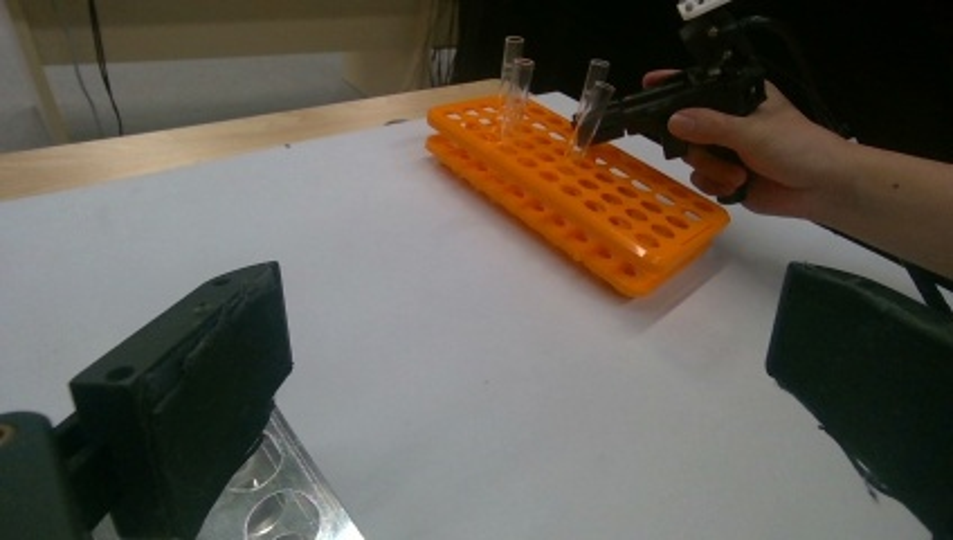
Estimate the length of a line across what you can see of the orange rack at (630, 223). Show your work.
True span ≈ 24.1 cm
Edge pixels: (433, 111), (689, 260)
Span in the image = √((689 - 433)² + (260 - 111)²) = 296 px
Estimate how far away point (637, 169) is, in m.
0.419
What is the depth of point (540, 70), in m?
1.385
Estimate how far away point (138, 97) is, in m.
1.733
